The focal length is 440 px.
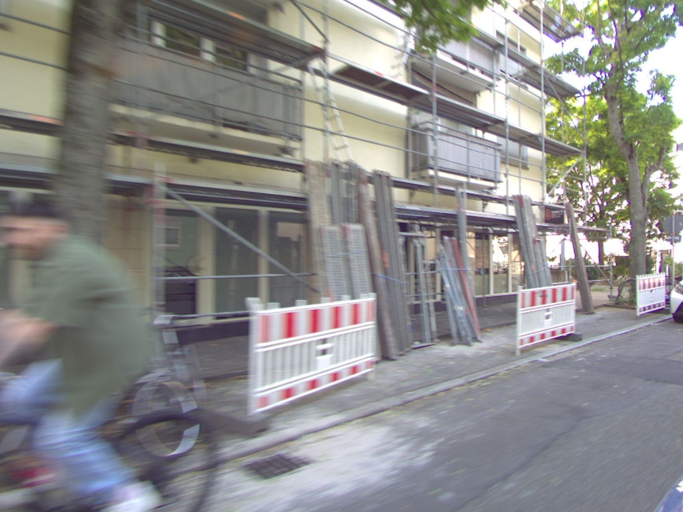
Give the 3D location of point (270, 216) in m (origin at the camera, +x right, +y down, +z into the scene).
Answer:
(-1.37, -0.74, 8.55)

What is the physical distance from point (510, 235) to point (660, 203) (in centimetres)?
1351

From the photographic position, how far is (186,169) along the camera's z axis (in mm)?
7403

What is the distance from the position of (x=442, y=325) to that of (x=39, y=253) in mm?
8266

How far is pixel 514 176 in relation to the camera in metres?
14.1

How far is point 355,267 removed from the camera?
656cm

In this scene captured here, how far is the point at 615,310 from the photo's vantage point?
40.9ft

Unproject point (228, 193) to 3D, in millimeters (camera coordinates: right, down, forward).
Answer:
(-1673, -887, 6554)

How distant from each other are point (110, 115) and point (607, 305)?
14.4 m

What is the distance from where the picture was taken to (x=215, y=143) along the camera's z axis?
21.3 ft

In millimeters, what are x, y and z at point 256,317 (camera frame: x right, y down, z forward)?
(-1567, 1086, 8151)

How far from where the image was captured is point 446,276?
8506 mm

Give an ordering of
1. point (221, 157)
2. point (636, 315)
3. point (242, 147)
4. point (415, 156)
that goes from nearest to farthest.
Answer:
point (221, 157), point (242, 147), point (415, 156), point (636, 315)

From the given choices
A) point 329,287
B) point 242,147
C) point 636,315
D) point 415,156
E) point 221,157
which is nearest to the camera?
point 329,287

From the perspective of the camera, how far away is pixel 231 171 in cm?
790

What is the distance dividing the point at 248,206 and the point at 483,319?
19.3 feet

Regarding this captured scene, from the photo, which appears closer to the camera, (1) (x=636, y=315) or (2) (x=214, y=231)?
(2) (x=214, y=231)

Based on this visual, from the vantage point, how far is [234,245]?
8082 millimetres

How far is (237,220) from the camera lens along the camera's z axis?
8.09 metres

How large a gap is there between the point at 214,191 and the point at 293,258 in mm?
2717

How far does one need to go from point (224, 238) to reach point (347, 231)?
2532 millimetres

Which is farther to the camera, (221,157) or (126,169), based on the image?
(221,157)

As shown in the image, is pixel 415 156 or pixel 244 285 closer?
pixel 244 285
